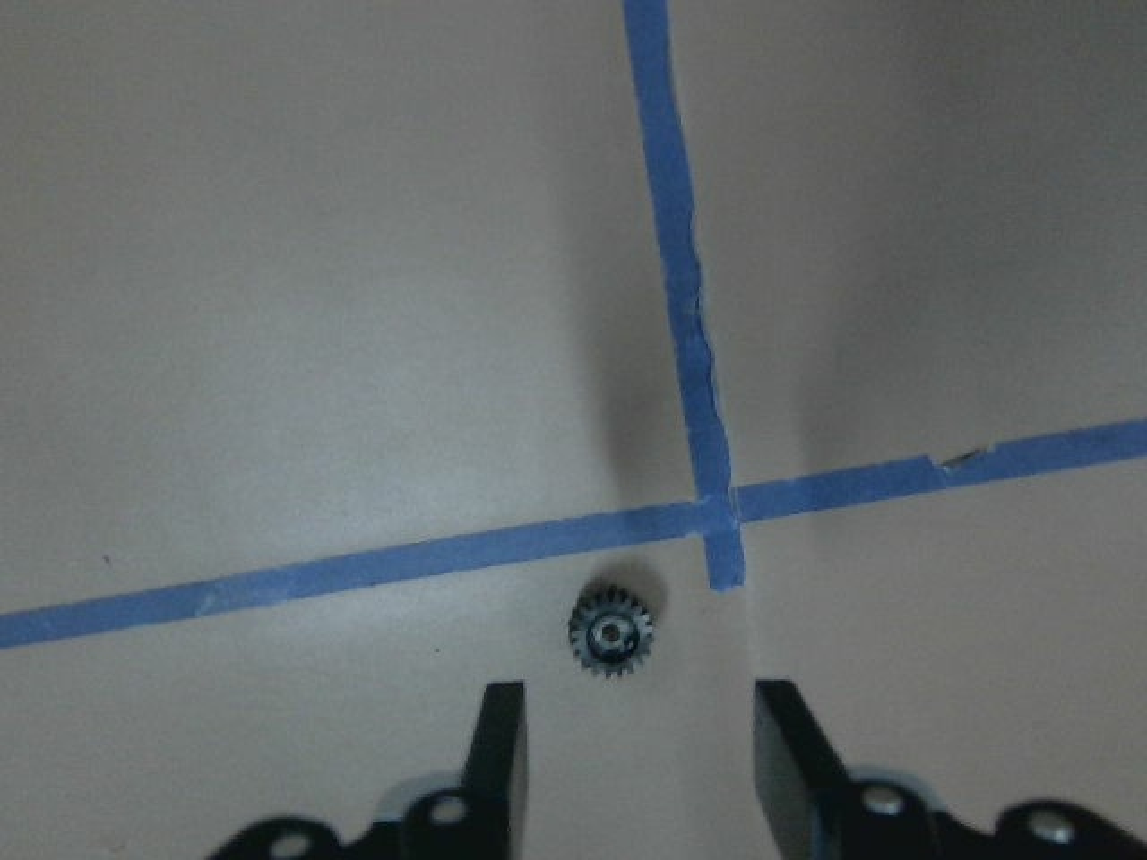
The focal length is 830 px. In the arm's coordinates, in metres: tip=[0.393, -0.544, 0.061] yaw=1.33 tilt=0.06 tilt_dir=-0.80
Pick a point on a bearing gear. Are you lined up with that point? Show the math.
Bearing gear: pixel (612, 622)
Spot straight below the gripper: (631, 613)
Offset right in the image ≈ -0.005 m
Offset up in the image ≈ -0.003 m
Image right, in the arm's axes = (cos(yaw), sin(yaw)) = (cos(1.33), sin(1.33)) = (0.238, 0.971)
Image up, in the arm's axes = (-sin(yaw), cos(yaw)) = (-0.971, 0.238)
Move = offset right · image right + offset up · image up = -0.005 · (0.238, 0.971) + (-0.003) · (-0.971, 0.238) = (0.002, -0.006) m
New position = tip + move = (0.393, -0.544) + (0.002, -0.006) = (0.395, -0.550) m
Distance to move = √(0.002² + (-0.006)²) = 0.006 m
Lined up (within 0.02 m)? 0.006 < 0.02, so yes
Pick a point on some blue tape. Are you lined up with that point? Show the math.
Blue tape: pixel (683, 273)
Spot straight below the gripper: (631, 613)
Offset right in the image ≈ 0.013 m
Offset up in the image ≈ 0.088 m
Image right, in the arm's axes = (cos(yaw), sin(yaw)) = (cos(1.33), sin(1.33)) = (0.238, 0.971)
Image up, in the arm's axes = (-sin(yaw), cos(yaw)) = (-0.971, 0.238)
Move = offset right · image right + offset up · image up = 0.013 · (0.238, 0.971) + 0.088 · (-0.971, 0.238) = (-0.082, 0.034) m
New position = tip + move = (0.393, -0.544) + (-0.082, 0.034) = (0.311, -0.510) m
Distance to move = √((-0.082)² + 0.034²) = 0.089 m
Lined up (within 0.02 m)? 0.089 ≥ 0.02, so no
